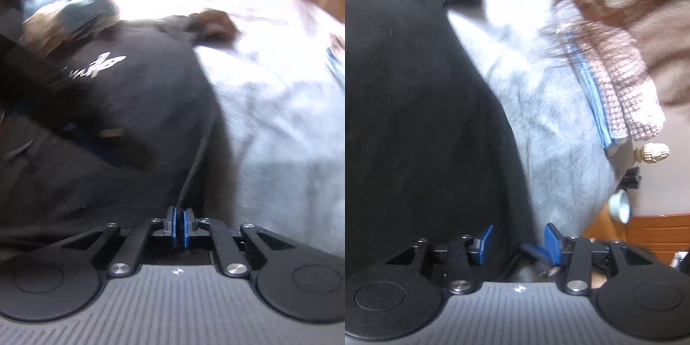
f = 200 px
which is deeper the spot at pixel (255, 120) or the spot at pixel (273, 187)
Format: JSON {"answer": "spot at pixel (255, 120)"}
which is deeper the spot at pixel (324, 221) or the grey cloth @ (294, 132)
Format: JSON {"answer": "grey cloth @ (294, 132)"}
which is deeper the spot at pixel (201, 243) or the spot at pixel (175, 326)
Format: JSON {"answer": "spot at pixel (201, 243)"}
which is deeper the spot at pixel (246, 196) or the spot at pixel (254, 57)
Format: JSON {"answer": "spot at pixel (254, 57)"}
